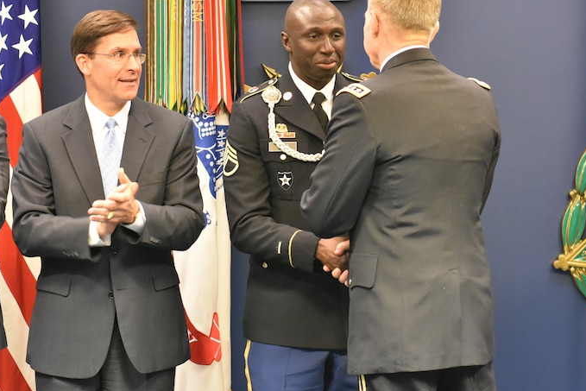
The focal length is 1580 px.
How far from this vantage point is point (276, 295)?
472 centimetres

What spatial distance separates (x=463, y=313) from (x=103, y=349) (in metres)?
1.09

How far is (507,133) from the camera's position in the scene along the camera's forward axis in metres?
6.87

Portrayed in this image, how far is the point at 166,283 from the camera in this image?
4555 millimetres

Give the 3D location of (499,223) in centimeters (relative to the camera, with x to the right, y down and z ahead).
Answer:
(90, 12, 689)

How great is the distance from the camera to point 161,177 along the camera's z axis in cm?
461

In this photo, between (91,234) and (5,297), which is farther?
(5,297)

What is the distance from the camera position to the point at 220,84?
629cm

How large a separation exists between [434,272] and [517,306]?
10.6 feet

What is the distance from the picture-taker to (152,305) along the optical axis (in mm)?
4485

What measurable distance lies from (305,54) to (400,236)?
1266 millimetres

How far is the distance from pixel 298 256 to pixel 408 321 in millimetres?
767

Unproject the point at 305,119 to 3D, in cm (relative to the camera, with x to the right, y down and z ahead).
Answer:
(4, -23, 480)

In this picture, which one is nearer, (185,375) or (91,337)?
(91,337)

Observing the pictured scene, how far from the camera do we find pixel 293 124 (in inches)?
189

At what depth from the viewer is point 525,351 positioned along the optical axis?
6929 mm

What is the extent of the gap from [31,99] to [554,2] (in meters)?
2.25

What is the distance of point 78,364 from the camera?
434cm

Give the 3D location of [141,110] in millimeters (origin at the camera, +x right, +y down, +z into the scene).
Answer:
(-452, -252, 4717)

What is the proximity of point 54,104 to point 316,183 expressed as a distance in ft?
10.6

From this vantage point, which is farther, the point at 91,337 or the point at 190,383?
the point at 190,383
